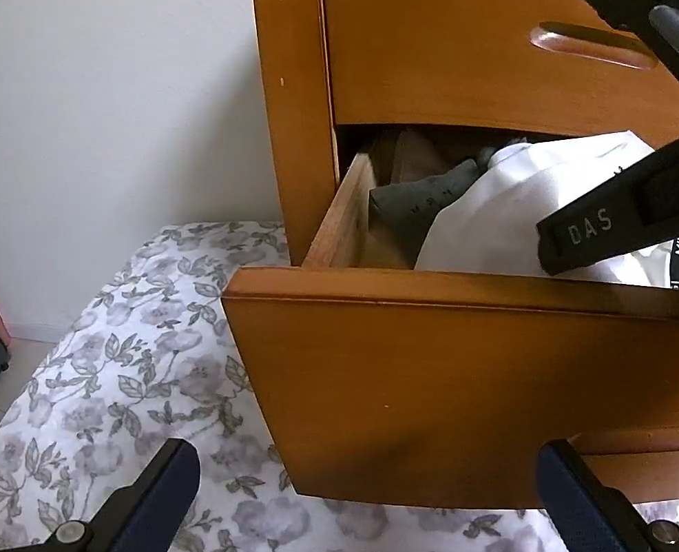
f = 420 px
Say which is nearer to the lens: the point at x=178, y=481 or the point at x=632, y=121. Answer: That's the point at x=178, y=481.
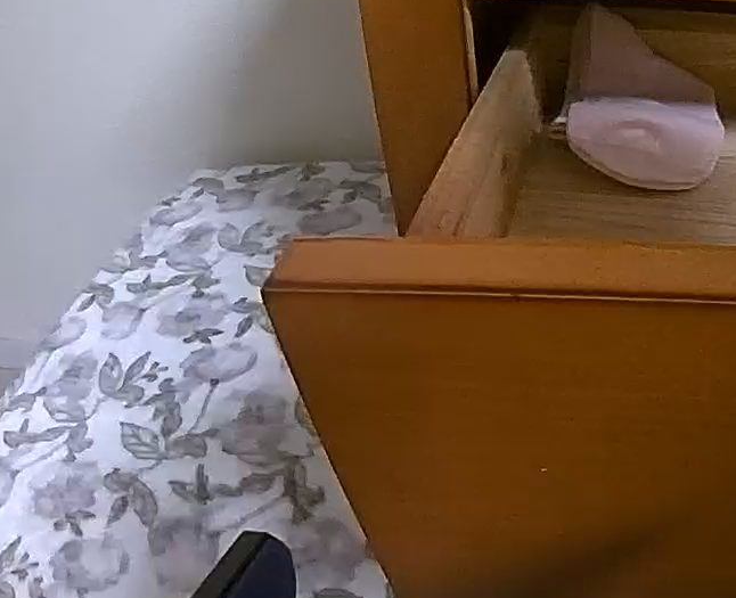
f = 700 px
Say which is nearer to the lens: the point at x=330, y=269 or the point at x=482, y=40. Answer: That's the point at x=330, y=269.
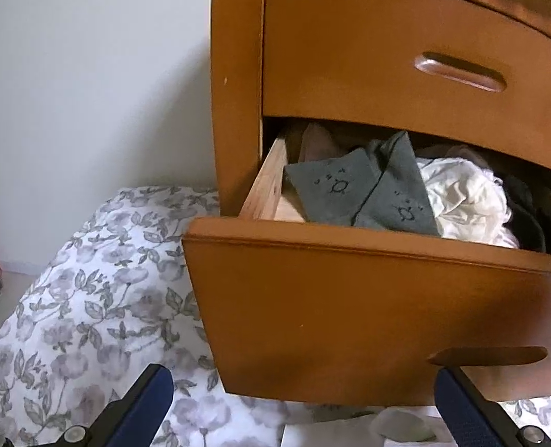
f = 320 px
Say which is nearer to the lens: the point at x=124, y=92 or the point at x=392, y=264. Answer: That's the point at x=392, y=264.
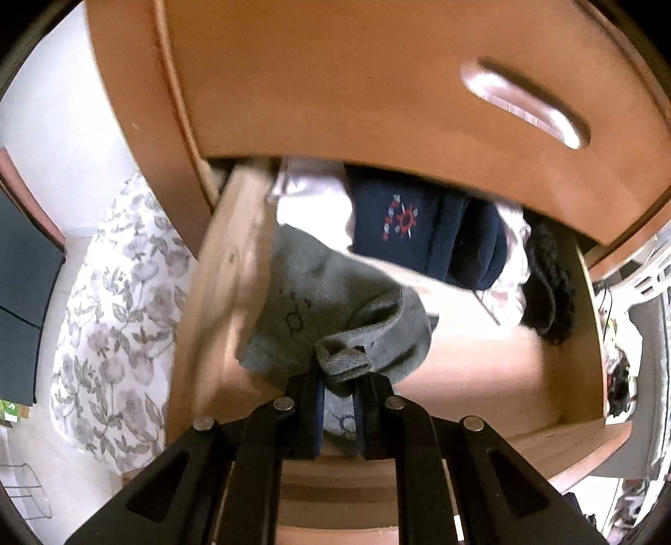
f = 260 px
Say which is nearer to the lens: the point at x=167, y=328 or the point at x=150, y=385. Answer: That's the point at x=150, y=385.
